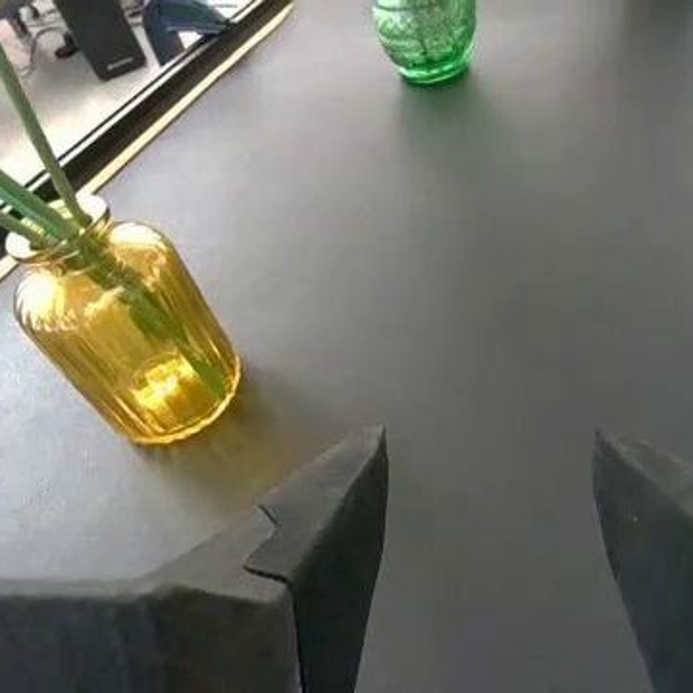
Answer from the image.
**Question:** What lateral offset separates the yellow vase near <131, 335> from the gripper's fingertips? Report lengths in centimetres.
**Answer:** 13.0 cm to the left

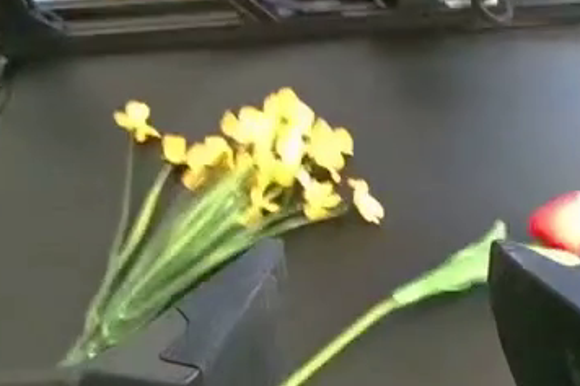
**Question:** What lateral offset separates the spray from the gripper's fingertips? Report lengths in centimetres.
**Answer:** 7.5 cm to the left

